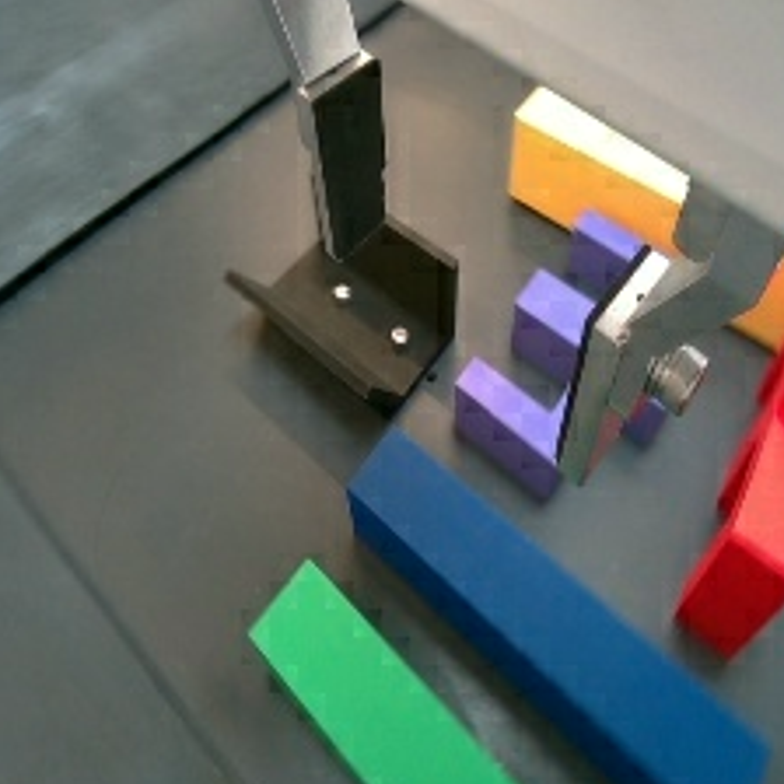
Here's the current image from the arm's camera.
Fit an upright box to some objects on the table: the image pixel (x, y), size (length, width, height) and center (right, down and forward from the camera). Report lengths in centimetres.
- purple block: [498, 418]; [6.7, 2.7, 3.0]; [6.8, 2.5, 31.0] cm
- purple block: [551, 316]; [4.4, 3.4, 3.0]; [10.2, -2.1, 34.7] cm

